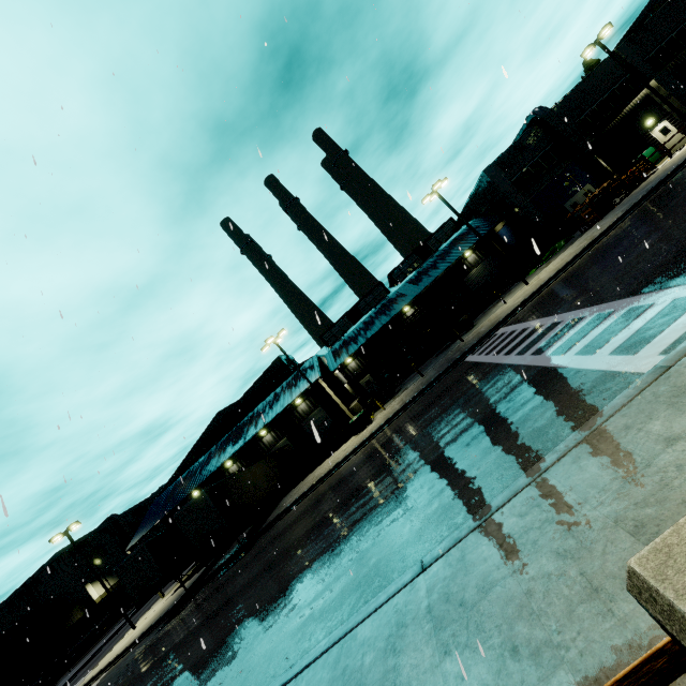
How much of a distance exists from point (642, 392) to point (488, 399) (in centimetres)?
607

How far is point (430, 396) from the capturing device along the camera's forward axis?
18828mm

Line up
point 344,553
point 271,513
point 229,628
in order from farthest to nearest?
point 271,513, point 229,628, point 344,553

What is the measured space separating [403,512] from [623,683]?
7.73 metres

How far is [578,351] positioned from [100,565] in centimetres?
8753

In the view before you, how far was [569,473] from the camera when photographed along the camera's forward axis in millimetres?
4926

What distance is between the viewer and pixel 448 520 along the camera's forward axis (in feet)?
22.4

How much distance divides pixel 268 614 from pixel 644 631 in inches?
393

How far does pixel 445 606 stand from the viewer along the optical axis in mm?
4566

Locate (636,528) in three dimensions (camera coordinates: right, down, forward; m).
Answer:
(2.99, 1.90, 3.50)

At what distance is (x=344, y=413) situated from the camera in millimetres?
35312

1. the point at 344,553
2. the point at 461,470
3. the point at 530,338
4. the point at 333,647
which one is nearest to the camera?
the point at 333,647

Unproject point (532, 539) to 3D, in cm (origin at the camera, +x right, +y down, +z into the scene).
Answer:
(243, 253, 441)

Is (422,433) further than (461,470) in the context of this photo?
Yes

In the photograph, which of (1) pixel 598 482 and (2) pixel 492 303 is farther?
(2) pixel 492 303

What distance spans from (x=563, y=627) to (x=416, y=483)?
6610 mm

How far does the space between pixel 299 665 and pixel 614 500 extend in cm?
573

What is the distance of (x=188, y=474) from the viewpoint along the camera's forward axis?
35.8m

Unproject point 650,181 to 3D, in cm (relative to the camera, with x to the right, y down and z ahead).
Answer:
(2017, -1060, 2253)

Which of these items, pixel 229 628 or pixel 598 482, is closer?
pixel 598 482

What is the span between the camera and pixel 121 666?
65.8ft

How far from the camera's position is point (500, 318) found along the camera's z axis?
21.3 meters

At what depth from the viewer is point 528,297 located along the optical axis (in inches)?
801
